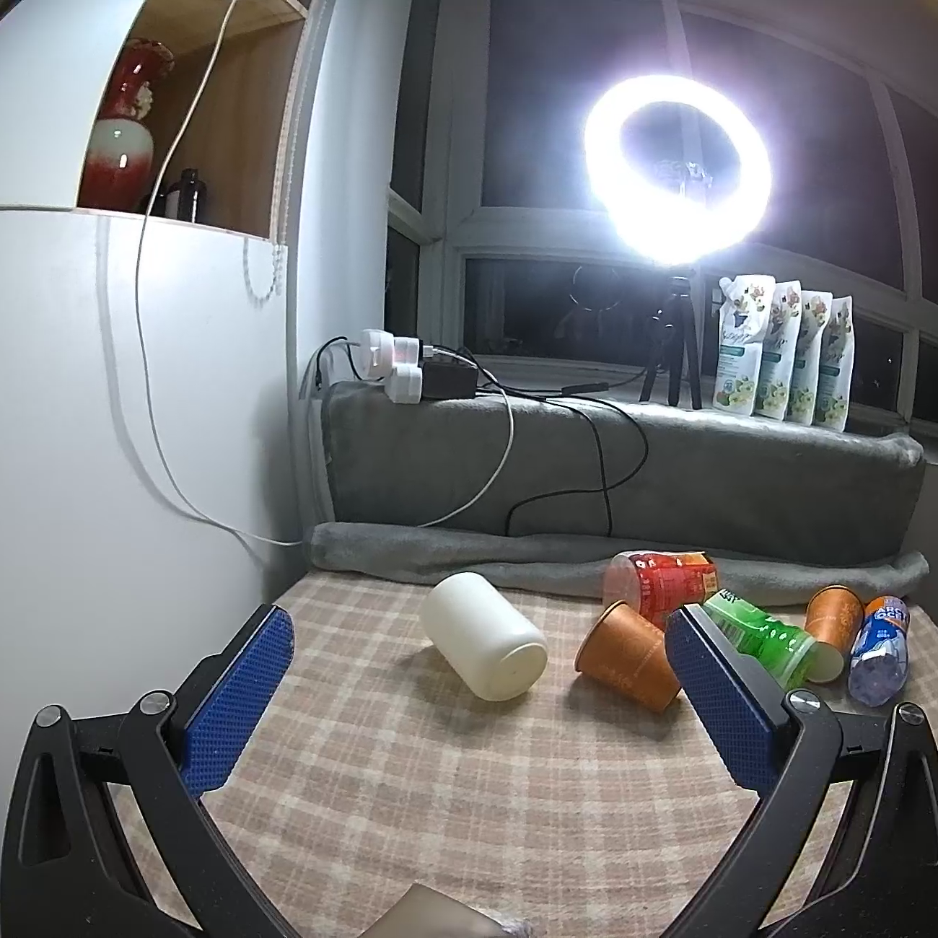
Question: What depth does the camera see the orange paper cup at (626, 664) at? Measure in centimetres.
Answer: The orange paper cup at (626, 664) sits about 30.0 centimetres away.

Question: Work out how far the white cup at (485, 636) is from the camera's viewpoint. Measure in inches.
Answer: That's 12.0 inches.

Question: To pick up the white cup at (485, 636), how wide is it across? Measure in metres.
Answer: 0.067 metres wide.

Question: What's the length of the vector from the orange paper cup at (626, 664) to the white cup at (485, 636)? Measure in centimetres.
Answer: That's roughly 10.9 centimetres.

